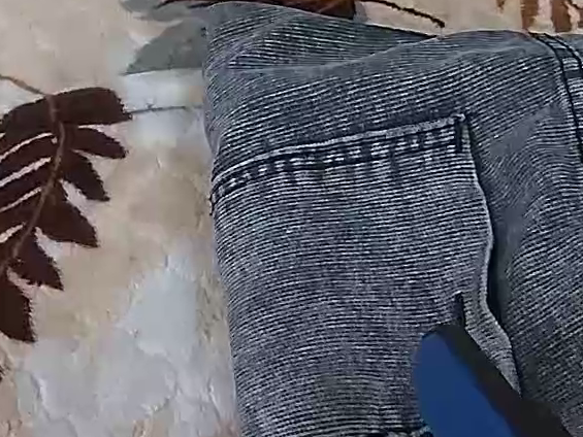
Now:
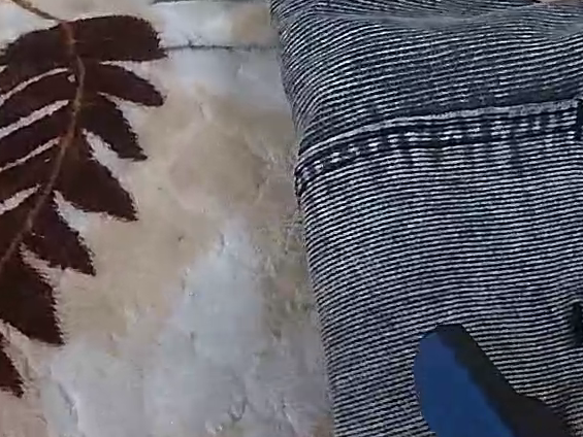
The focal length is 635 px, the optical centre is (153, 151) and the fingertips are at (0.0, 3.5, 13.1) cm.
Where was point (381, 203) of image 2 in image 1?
[268, 216]
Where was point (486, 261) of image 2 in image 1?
[363, 260]
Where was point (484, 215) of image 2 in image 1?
[363, 222]
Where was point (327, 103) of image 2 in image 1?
[228, 140]
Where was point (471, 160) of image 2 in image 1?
[352, 177]
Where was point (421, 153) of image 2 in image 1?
[305, 174]
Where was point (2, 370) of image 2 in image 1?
out of view
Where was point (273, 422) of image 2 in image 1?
[200, 403]
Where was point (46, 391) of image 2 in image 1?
[20, 378]
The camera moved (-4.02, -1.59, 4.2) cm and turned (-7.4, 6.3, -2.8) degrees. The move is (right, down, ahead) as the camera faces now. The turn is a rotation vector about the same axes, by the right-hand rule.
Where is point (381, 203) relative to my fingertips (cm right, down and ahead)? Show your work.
Same point in image 1: (268, 216)
Lens distortion: small
Corrected for the turn = (268, 216) rotated by (7.4, -6.3, 2.8) degrees = (195, 137)
Parallax in x = 195 − 381 = -186 px
Pixels from centre = 195 − 153 = 42 px
Depth = (focal length × move right − pixels from centre × move ahead) ÷ parallax = (635 × (-4.02) − 42 × 4.2) ÷ (-186) = (-2552.7 − 176.4) ÷ (-186) = -2729.1 ÷ (-186) = 14.7 cm
Right of the camera ≈ 5.5 cm
Down from the camera ≈ 1.3 cm
From the fingertips = (right, down, depth) − fingertips = (5.5, 1.3, 14.7) − (0.0, 3.5, 13.1) = (5.5, -2.2, 1.6) cm
Is that point where the fingertips would close? no
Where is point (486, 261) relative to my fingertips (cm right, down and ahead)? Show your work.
Same point in image 1: (363, 260)
Lens distortion: too large to triangulate
Estimated depth ≈ 13.3 cm
Right of the camera ≈ 7.8 cm
Down from the camera ≈ 2.6 cm
From the fingertips = (right, down, depth) − fingertips = (7.8, 2.6, 13.3) − (0.0, 3.5, 13.1) = (7.8, -0.9, 0.2) cm
Is that point where the fingertips would close? no
